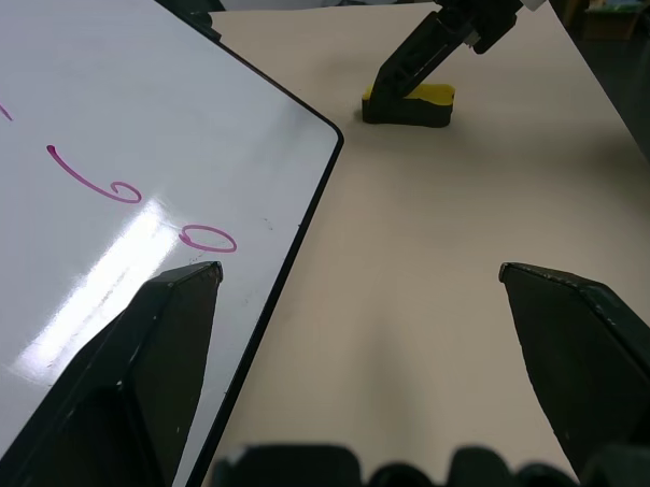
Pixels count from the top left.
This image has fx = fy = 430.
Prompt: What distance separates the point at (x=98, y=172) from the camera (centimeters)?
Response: 19.4 centimeters

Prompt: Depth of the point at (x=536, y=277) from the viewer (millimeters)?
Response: 88 millimeters

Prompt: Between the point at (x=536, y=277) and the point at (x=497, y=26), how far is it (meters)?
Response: 0.267 meters

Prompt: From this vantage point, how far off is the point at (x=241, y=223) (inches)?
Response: 8.6 inches

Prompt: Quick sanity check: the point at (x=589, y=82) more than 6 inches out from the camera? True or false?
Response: true

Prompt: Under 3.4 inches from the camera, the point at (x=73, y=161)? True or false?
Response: false

